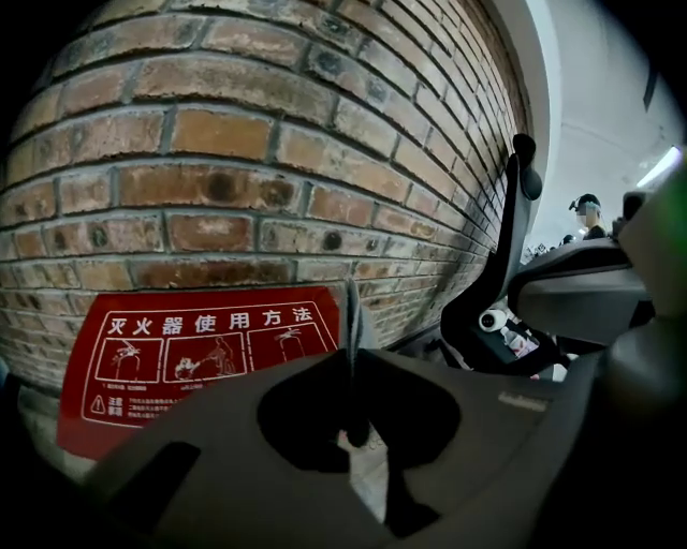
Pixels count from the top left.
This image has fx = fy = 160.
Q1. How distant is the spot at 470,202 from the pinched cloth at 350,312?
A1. about 57.5 cm

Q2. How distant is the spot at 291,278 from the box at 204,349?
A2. about 16.5 cm

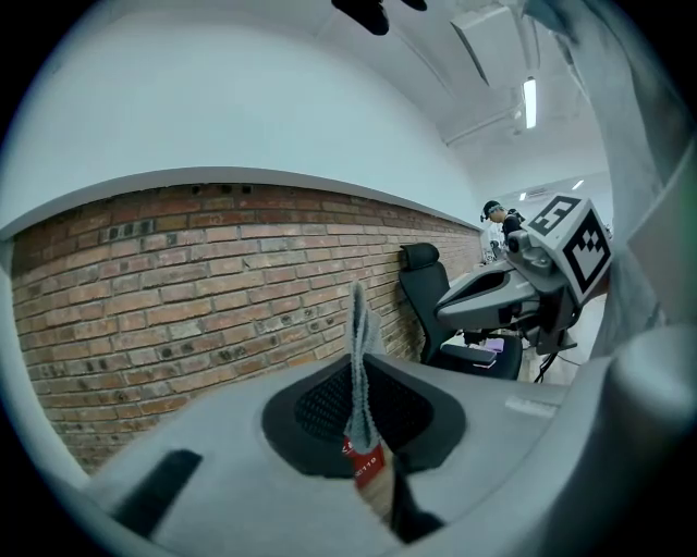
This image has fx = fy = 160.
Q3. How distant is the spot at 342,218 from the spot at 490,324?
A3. about 77.7 cm

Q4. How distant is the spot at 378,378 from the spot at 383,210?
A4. about 106.2 cm

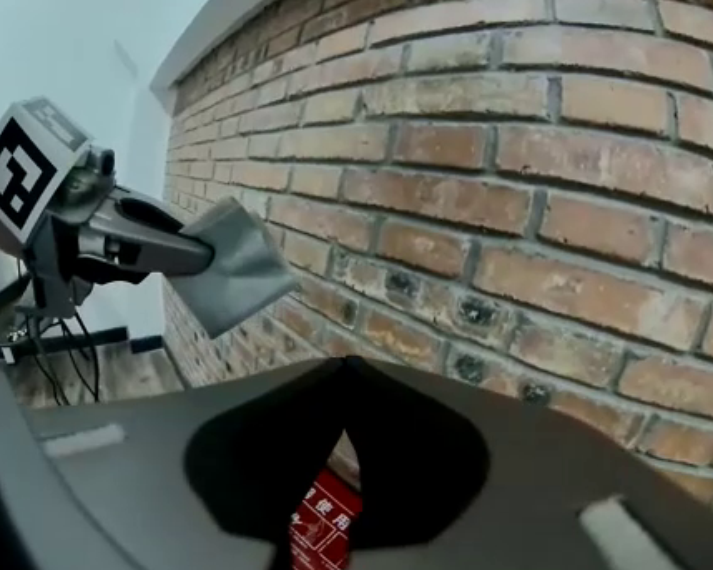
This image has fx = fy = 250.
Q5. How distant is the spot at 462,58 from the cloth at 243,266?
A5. about 32.4 cm

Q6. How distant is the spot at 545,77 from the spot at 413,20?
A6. about 19.3 cm

